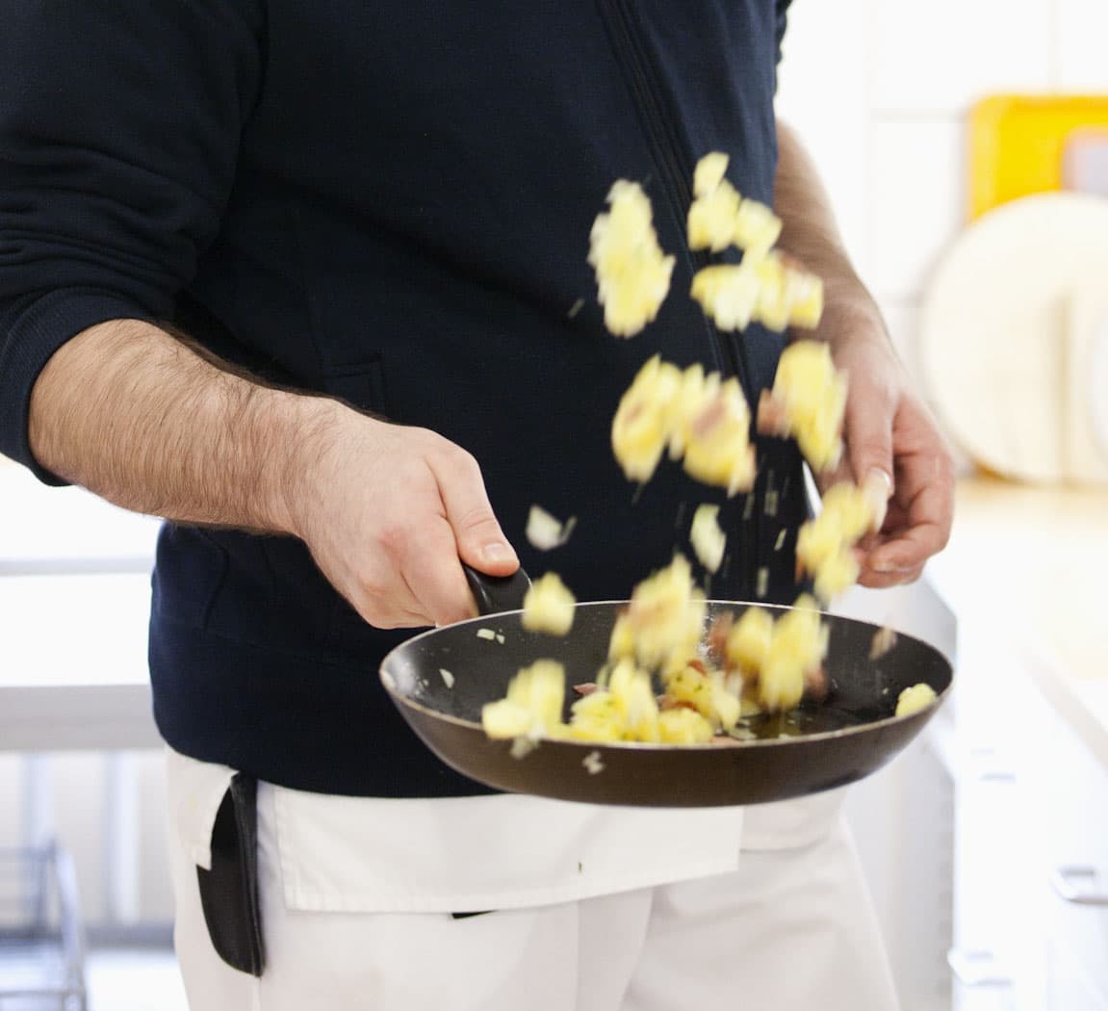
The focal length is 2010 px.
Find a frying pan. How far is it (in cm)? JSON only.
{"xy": [633, 764], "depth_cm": 86.7}
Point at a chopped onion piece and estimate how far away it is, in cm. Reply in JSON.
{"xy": [708, 537], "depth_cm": 118.0}
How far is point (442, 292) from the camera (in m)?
1.153
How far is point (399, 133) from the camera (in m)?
1.135
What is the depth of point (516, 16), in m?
1.149
